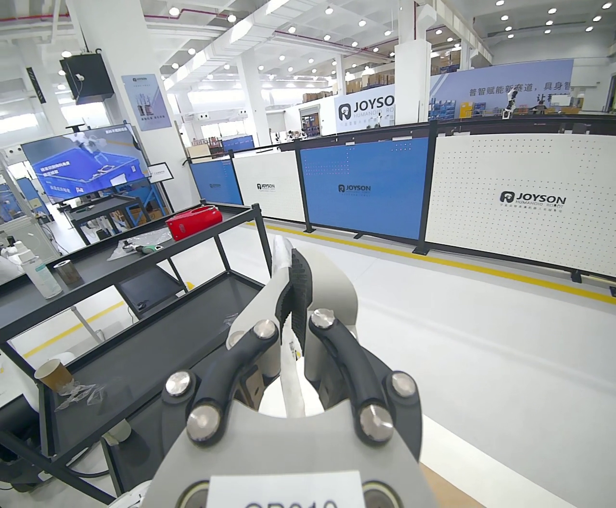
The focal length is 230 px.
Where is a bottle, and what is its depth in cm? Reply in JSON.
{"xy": [35, 269], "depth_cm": 43.3}
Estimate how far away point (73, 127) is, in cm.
261.1
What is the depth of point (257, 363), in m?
0.078
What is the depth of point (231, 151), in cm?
324.2
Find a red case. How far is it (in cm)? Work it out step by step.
Position in the image: (189, 222)
Endpoints: (170, 231), (218, 210)
Apparent span = sqrt((218 - 170)^2 + (231 - 210)^2) = 52 px
Real span: about 13.7 cm
Depth = focal length * real span / apparent span = 230 * 13.7 / 52 = 60.6 cm
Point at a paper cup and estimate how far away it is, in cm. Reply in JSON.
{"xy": [52, 373], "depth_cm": 64.3}
